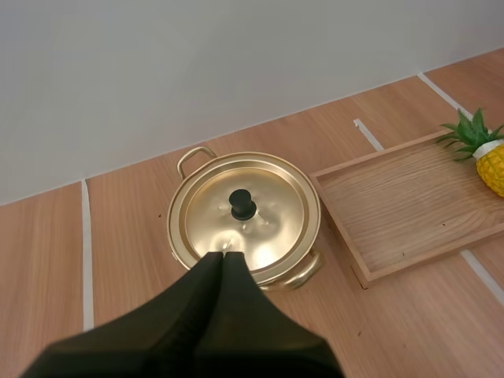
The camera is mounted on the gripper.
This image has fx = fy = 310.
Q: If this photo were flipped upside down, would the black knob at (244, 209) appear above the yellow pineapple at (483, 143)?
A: yes
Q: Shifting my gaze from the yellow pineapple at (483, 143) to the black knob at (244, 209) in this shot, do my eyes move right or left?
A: left
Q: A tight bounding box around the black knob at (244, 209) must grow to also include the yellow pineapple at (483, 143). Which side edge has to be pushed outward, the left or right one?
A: right
